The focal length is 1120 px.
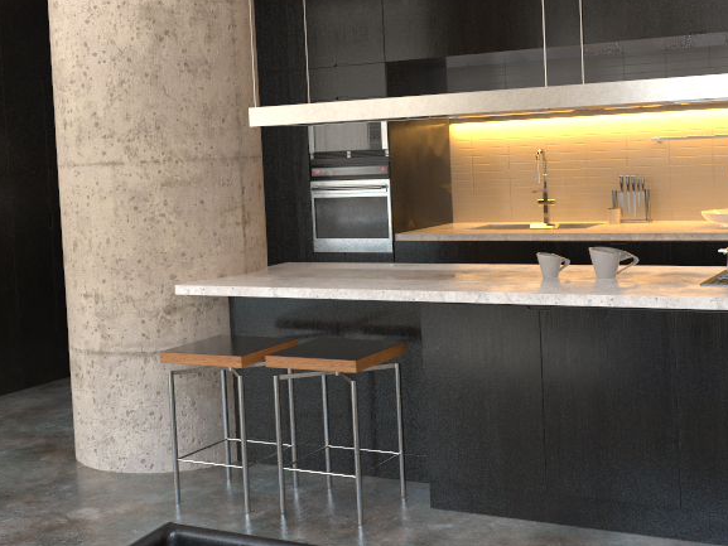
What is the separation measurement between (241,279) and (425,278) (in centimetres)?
95

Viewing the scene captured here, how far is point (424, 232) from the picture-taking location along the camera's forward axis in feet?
26.2

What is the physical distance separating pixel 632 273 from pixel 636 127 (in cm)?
323

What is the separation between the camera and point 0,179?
766 cm

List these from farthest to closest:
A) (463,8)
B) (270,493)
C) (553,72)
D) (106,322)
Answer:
1. (553,72)
2. (463,8)
3. (106,322)
4. (270,493)

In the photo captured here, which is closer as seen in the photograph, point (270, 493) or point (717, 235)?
point (270, 493)

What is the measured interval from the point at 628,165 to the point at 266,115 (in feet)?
12.0

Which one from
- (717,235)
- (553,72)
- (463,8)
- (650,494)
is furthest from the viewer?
(553,72)

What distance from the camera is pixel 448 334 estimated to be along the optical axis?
4752mm

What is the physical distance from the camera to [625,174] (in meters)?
8.10

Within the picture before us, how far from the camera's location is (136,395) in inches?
222

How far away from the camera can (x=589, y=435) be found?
14.7ft

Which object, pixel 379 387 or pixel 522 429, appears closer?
pixel 522 429

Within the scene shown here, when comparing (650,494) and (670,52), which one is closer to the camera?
(650,494)

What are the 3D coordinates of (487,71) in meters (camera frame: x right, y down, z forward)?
(0.95, -1.55, 8.53)

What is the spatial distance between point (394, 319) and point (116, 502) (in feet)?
5.00

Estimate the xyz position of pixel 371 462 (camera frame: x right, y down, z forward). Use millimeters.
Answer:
(37, 902, 5413)

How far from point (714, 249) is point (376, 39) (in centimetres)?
274

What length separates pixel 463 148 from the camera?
8.71 meters

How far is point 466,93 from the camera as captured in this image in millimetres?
4812

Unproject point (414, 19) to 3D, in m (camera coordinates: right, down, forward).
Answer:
(0.35, -1.76, 7.67)

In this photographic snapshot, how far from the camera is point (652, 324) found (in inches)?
170

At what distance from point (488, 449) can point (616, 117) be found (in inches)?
160
